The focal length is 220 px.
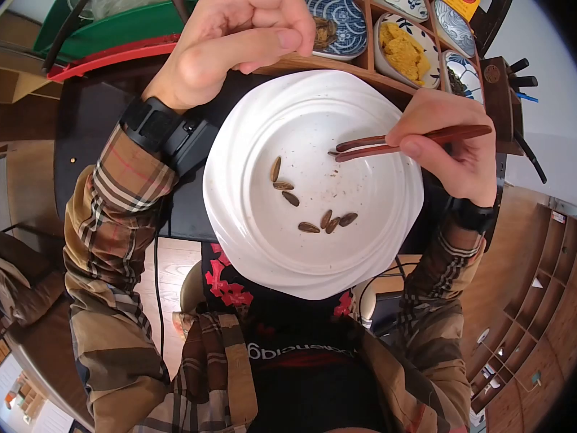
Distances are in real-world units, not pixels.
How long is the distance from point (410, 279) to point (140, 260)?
1.285 feet

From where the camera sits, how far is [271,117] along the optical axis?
167mm

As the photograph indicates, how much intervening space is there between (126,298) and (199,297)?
0.335 meters

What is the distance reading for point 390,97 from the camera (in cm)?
18.0

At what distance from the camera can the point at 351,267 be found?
218mm

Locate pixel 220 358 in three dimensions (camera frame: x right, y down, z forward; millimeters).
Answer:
(-78, 171, 218)

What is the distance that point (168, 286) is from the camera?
1.017 meters

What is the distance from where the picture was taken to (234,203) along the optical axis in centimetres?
18.1

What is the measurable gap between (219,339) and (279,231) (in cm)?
17.2

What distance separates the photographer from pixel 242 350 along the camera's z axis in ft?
0.755

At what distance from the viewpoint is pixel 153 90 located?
0.378 ft

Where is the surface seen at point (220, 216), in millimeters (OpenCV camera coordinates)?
(-58, 0, 183)

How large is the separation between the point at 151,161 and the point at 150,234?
84mm

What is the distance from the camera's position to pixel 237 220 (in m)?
0.186

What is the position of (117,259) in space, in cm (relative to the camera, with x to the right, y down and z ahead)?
(-16.9, 4.4, 17.0)

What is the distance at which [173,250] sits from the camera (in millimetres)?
963
